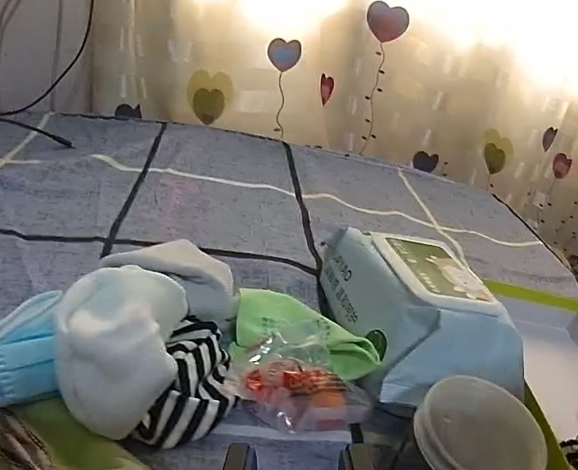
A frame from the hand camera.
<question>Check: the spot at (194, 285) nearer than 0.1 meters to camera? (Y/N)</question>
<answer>N</answer>
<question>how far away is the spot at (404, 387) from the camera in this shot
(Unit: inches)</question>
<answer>9.7 inches</answer>
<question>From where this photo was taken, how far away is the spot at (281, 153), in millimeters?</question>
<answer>619 millimeters</answer>
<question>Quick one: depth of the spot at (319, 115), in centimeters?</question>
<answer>70.2 centimeters</answer>
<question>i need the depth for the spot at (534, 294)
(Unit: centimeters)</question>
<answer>40.4 centimeters</answer>
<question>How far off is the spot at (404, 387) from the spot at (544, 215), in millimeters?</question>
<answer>774 millimeters</answer>
